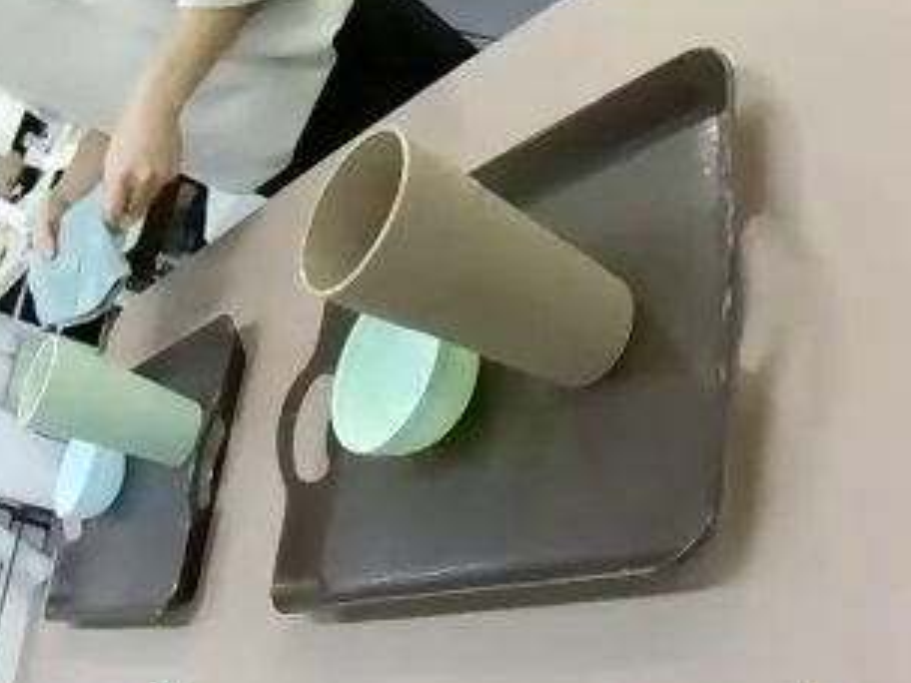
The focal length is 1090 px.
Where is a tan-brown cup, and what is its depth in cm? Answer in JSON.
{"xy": [421, 250], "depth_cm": 47.0}
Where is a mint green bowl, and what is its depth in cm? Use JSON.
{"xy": [403, 384], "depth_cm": 63.2}
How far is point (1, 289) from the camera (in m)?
3.421
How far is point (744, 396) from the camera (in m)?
0.488
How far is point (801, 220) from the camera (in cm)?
49.2
